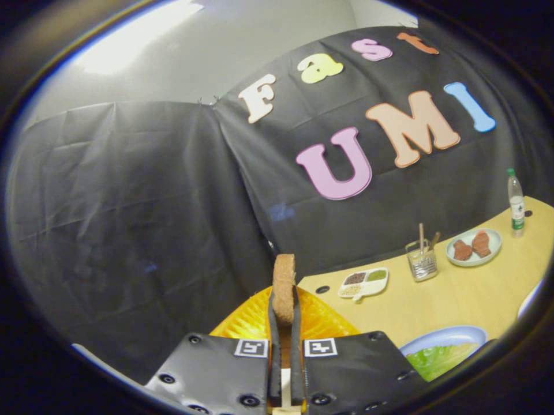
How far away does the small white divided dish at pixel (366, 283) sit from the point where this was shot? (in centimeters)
51.5
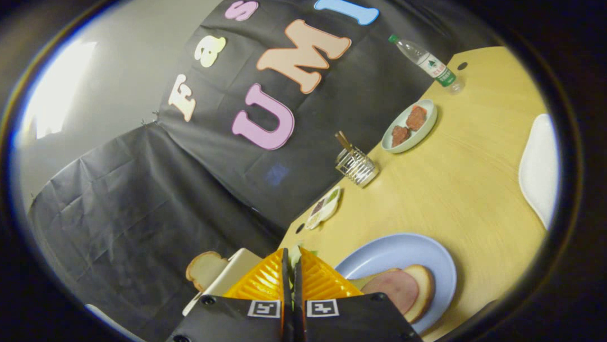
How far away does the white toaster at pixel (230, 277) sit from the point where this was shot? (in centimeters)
23.4
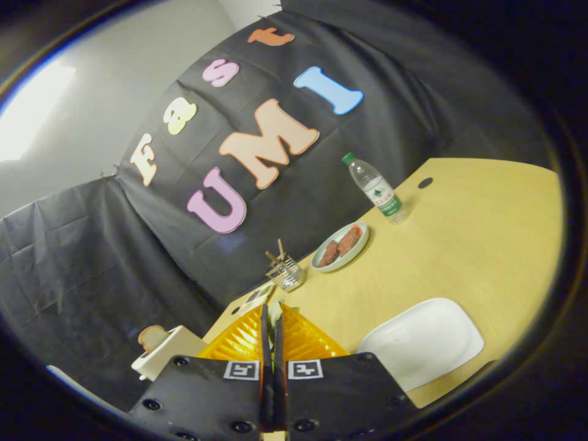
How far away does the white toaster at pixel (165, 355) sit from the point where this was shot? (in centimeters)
26.7
